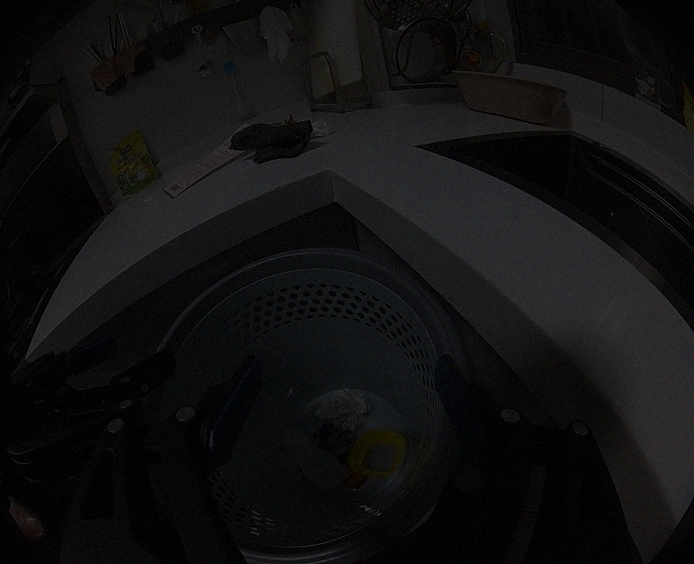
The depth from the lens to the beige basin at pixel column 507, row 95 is 30 cm.
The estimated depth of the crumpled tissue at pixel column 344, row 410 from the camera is 35 cm.
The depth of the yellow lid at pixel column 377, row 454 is 32 cm.
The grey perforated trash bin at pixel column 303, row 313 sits 30 cm from the camera.
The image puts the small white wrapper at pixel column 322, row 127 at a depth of 33 cm.
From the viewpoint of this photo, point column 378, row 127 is 33 cm away.
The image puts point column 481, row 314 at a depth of 12 cm.
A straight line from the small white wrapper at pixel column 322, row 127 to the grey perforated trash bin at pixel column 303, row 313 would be 27 cm long.
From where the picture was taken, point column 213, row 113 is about 54 cm away.
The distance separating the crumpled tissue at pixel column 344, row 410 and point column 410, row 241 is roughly 28 cm.
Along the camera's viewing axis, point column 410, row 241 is 16 cm out.
